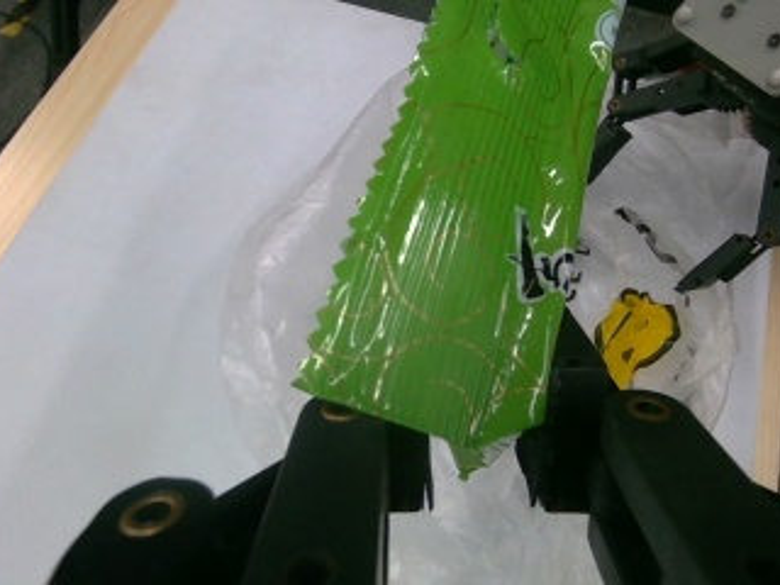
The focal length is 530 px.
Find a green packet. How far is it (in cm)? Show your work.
Pixel: (430, 342)
Edge pixels: (376, 171), (577, 238)
Apparent size = sqrt((577 - 376)**2 + (238 - 171)**2) = 212 px
Actual size ~ 3.3 cm
Distance = focal length * actual size / apparent size = 530 * 3.3 / 212 = 8.2 cm
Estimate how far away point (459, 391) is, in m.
0.077
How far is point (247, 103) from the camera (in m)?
0.402
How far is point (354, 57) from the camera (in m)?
0.425
